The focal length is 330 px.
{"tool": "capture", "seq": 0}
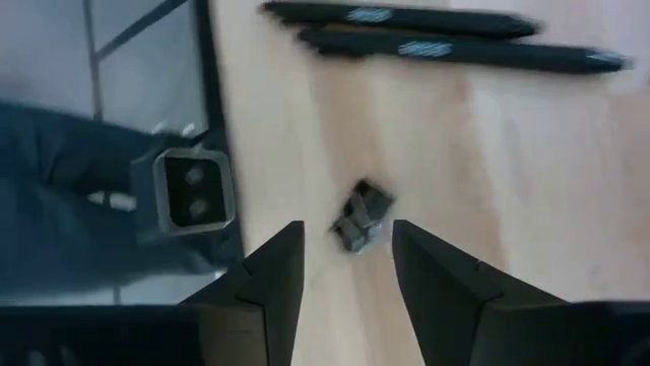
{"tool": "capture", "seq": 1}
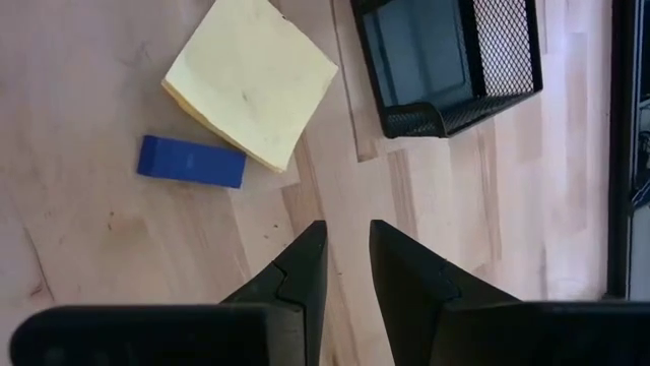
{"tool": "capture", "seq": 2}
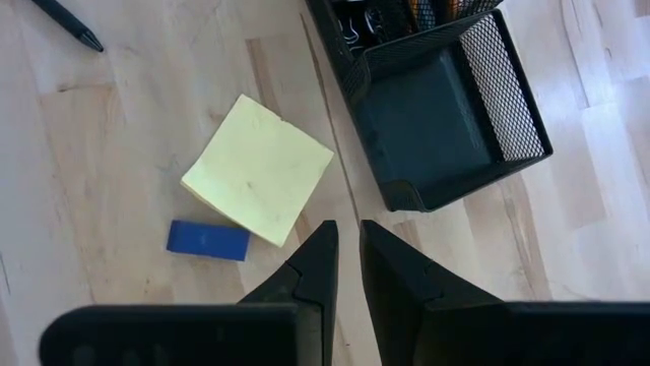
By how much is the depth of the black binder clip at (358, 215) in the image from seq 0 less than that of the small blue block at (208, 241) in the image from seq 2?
0.054 m

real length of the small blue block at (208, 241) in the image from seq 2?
0.049 m

